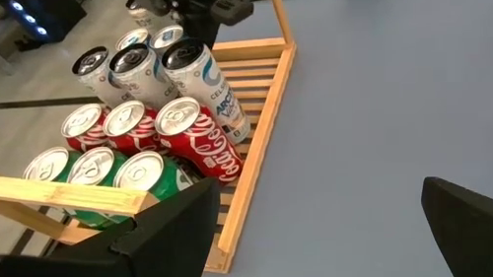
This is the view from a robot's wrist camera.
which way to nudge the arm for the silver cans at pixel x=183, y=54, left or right Left.
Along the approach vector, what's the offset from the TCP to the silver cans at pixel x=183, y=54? About 26.6 centimetres, forward only.
